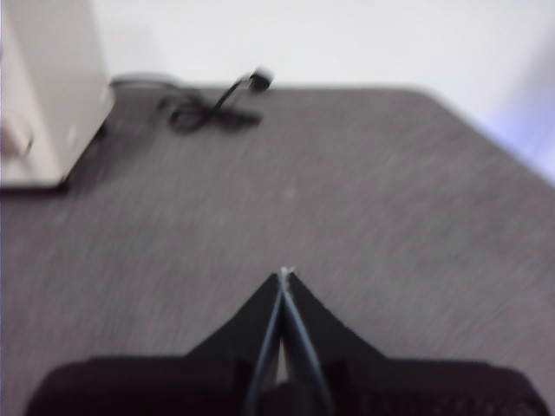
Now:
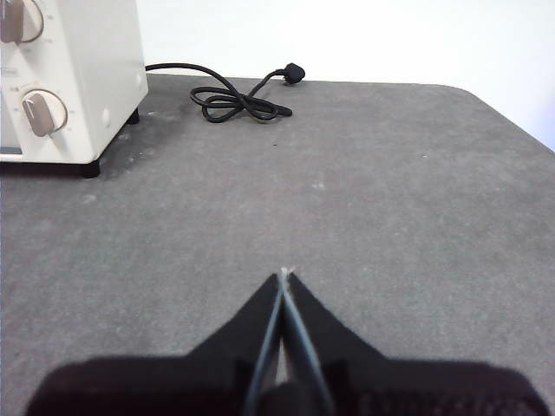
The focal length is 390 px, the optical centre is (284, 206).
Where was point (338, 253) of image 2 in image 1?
[312, 258]
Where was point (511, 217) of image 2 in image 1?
[471, 215]
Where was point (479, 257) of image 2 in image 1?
[444, 254]
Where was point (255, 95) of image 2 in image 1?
[223, 104]
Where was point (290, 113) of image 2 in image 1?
[257, 123]
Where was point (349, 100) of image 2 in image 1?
[315, 107]
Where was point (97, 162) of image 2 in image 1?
[65, 182]
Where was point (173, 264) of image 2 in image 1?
[150, 278]
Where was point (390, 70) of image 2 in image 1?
[354, 76]
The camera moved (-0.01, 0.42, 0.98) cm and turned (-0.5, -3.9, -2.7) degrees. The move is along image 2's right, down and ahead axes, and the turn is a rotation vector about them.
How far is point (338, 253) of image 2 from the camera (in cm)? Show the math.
Same point in image 1: (312, 258)
Lens distortion: small
Without the rotation = (312, 258) rotated by (0.5, 3.9, 2.7) degrees = (336, 257)
Disparity in y = 257 - 253 = 4 px, too small to triangulate
Depth ≈ 32.8 cm
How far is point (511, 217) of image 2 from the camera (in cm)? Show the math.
Same point in image 1: (471, 215)
Lens distortion: small
Without the rotation = (471, 215) rotated by (0.5, 3.9, 2.7) degrees = (504, 222)
Disparity in x = 504 - 511 = -7 px, too small to triangulate
Depth ≈ 38.9 cm
